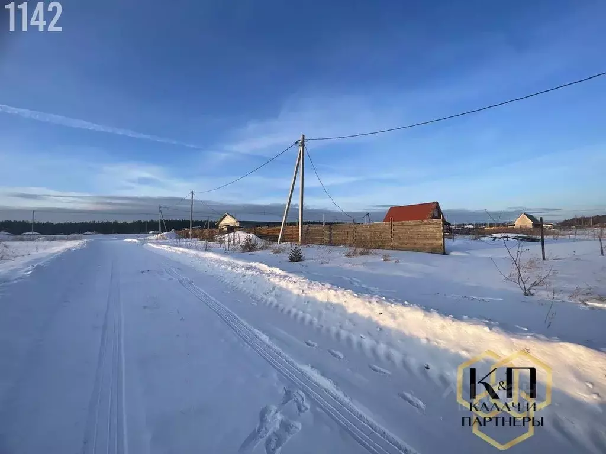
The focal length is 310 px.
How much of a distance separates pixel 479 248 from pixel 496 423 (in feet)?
63.9

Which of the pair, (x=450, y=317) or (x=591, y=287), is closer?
(x=450, y=317)

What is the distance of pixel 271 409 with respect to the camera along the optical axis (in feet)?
10.7

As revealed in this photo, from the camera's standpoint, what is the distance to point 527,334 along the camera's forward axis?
165 inches

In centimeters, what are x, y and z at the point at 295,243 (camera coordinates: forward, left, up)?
(2527, 60, -132)

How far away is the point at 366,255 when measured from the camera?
16.0 metres

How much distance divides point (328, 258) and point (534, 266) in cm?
827

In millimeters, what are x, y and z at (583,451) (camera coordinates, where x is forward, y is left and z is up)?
(2688, -2425, -1944)

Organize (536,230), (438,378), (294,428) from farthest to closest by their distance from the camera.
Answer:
(536,230) → (438,378) → (294,428)

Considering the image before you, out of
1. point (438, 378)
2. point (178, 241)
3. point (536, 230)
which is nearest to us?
point (438, 378)

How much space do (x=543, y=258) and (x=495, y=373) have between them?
10.8 meters

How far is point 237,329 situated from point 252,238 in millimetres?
19690

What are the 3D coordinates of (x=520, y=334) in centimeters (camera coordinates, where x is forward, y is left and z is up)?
(421, -295, -146)

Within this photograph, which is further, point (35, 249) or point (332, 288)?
point (35, 249)

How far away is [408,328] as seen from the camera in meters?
5.17

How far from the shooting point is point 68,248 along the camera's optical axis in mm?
28969

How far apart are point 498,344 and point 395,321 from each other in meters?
1.65

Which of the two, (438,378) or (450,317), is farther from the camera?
(450,317)

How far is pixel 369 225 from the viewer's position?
19.9 m

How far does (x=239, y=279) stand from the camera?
34.3 ft

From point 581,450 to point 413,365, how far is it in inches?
71.1

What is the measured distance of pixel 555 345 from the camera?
147 inches

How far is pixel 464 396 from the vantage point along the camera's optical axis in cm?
357
